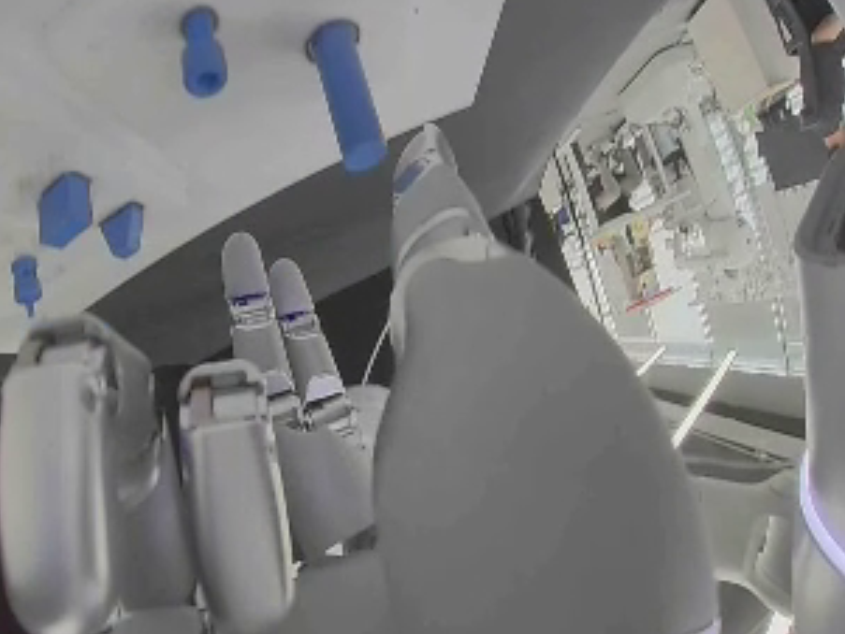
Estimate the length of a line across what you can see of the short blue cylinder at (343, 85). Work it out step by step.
Physical size ≈ 4.9 cm
Edge pixels: (329, 24), (364, 169)
Size in the image = √((364 − 329)² + (169 − 24)²) = 149 px
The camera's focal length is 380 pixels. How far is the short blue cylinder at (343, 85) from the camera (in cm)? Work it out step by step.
Distance = focal length × physical size ÷ size in the image = 380 × 4.9 ÷ 149 = 12.5 cm
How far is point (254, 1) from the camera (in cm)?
9.8
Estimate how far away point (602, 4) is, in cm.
18.1
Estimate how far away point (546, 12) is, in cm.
17.6
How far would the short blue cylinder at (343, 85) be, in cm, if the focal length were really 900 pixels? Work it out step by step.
Distance = focal length × physical size ÷ size in the image = 900 × 4.9 ÷ 149 = 29.6 cm
